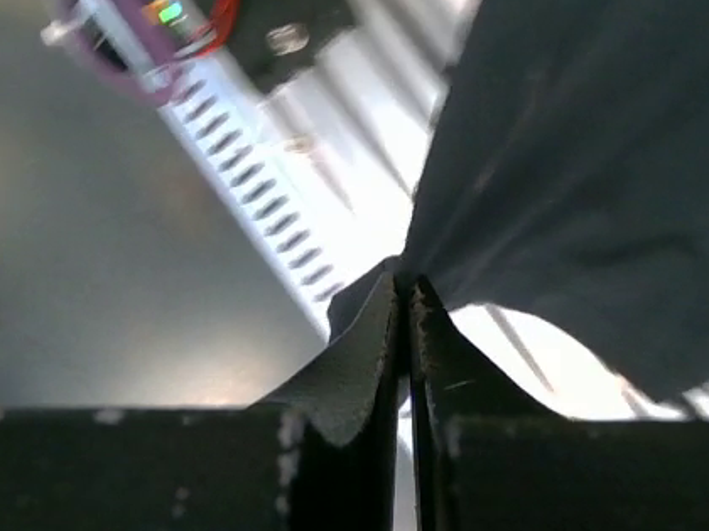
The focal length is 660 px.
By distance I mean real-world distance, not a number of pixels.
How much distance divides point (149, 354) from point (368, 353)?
351 mm

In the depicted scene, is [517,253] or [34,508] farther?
[517,253]

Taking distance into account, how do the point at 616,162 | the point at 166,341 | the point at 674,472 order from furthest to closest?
the point at 166,341, the point at 616,162, the point at 674,472

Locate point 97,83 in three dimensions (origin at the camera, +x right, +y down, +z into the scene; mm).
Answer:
(-162, -116, 413)

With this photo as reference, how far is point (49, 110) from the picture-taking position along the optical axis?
0.430m

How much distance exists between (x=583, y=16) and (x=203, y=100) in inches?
8.59

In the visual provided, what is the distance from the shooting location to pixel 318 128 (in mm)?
361

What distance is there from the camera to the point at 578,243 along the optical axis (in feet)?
1.089

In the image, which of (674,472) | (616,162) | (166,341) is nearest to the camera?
(674,472)

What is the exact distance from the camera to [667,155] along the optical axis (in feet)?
1.016

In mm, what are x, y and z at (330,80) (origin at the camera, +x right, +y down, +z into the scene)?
(-14, -103, 353)

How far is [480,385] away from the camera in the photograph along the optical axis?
3.82 inches

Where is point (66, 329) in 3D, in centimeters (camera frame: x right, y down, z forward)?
(-19.6, 4.3, 45.6)

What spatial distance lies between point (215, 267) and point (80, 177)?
11.3 cm

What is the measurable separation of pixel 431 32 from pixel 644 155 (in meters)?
0.126

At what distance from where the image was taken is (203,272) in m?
0.408

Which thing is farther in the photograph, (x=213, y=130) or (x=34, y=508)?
(x=213, y=130)

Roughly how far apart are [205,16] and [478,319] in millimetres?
223

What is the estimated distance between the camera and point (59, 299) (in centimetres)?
45.3

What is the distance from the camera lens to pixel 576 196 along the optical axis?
0.324m

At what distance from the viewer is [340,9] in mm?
339

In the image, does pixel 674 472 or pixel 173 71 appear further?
pixel 173 71

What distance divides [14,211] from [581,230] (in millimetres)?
373
